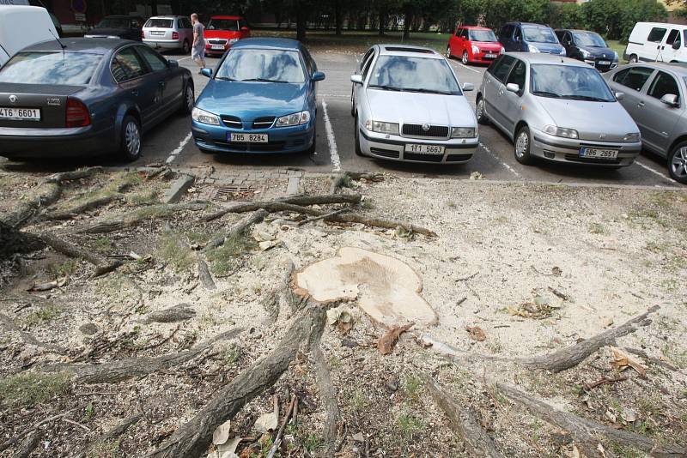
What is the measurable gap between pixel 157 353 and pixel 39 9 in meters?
12.0

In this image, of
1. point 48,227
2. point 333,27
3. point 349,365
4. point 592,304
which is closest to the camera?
point 349,365

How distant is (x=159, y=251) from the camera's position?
4688mm

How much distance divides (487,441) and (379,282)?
5.74 ft

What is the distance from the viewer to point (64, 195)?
610 centimetres

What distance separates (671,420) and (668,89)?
26.4 feet

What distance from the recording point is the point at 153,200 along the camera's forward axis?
19.5 ft

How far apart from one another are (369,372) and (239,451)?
1005 mm

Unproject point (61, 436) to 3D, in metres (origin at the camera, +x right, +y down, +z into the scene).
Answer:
(-1.56, 1.14, 2.69)

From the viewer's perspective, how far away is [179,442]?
2619 mm

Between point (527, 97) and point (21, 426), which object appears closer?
point (21, 426)

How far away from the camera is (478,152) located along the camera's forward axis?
9.29 meters

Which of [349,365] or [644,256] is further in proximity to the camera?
[644,256]

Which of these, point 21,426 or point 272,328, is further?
point 272,328

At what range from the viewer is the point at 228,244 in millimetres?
4777

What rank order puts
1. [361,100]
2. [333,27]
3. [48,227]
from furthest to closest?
1. [333,27]
2. [361,100]
3. [48,227]

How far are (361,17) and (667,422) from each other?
46604mm

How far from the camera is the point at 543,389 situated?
10.6 ft

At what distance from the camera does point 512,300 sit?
14.0 feet

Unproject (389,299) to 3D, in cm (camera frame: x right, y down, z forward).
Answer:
(38, 59, 405)

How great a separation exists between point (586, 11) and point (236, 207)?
49.6 meters

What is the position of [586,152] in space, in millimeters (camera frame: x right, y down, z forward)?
(3864, -1220, 7738)

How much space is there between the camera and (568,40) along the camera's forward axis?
23.0 metres
